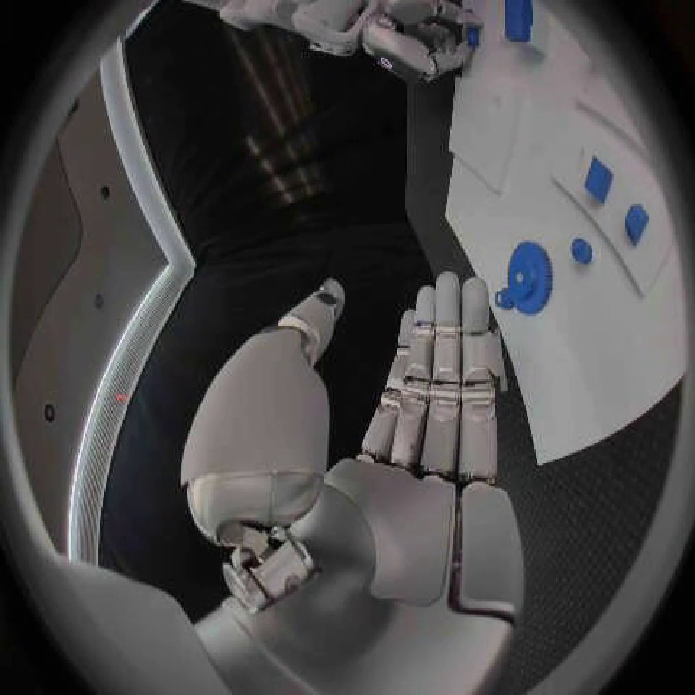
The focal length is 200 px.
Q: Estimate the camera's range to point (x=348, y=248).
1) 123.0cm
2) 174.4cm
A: 1
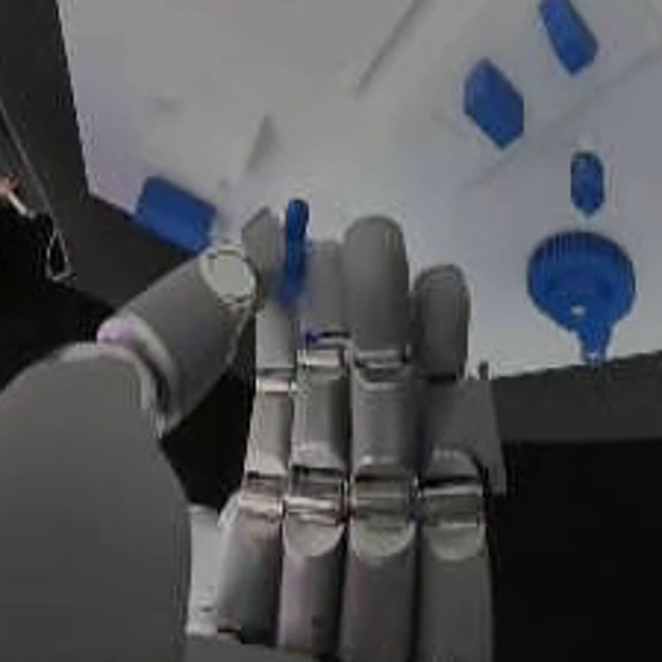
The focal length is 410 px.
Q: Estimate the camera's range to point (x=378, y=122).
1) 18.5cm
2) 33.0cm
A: 1
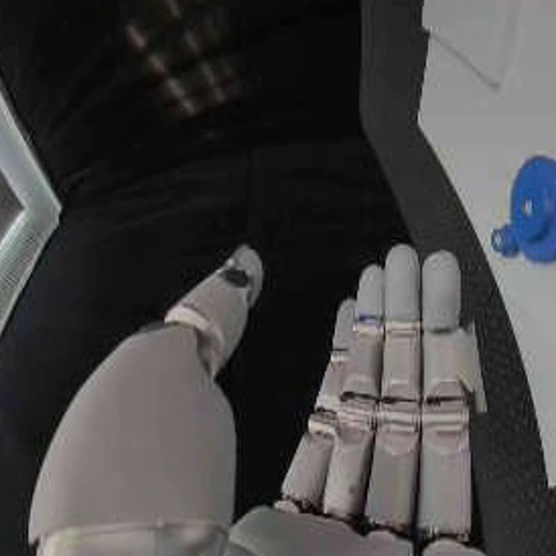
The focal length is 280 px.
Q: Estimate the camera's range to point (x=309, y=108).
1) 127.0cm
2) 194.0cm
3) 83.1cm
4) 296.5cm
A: 1
